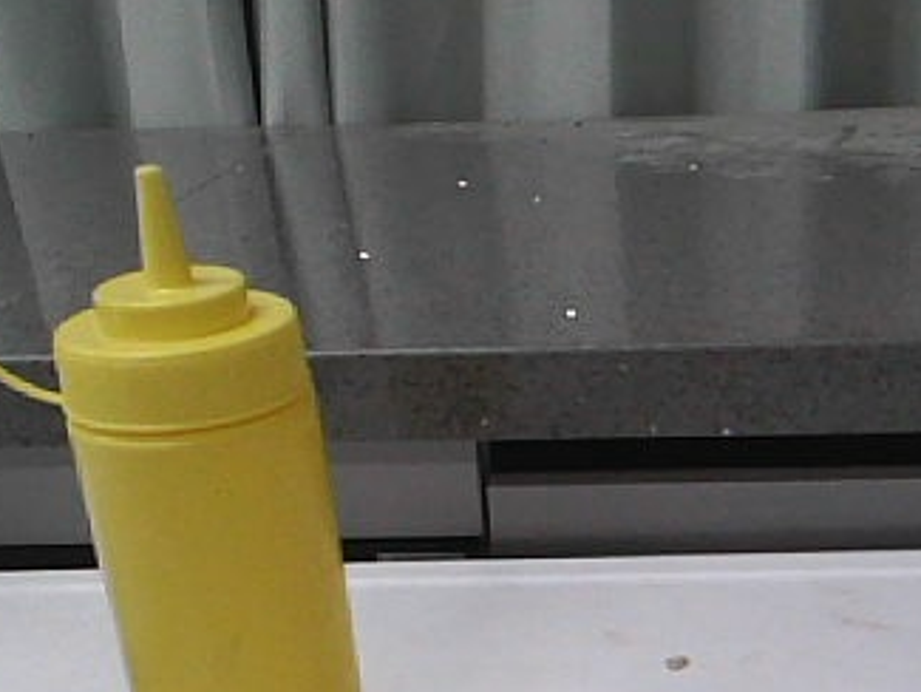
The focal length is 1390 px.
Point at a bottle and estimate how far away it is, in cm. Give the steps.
Location: (194, 423)
Edge pixels: (97, 552), (333, 500)
Size in pixels = √((333 - 97)² + (552 - 500)²) = 242 px
True size ≈ 6.0 cm
Depth = focal length × true size / size in pixels = 1390 × 6.0 / 242 = 34.5 cm
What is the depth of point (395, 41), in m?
1.110
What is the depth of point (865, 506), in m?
0.595
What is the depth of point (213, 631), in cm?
36.2
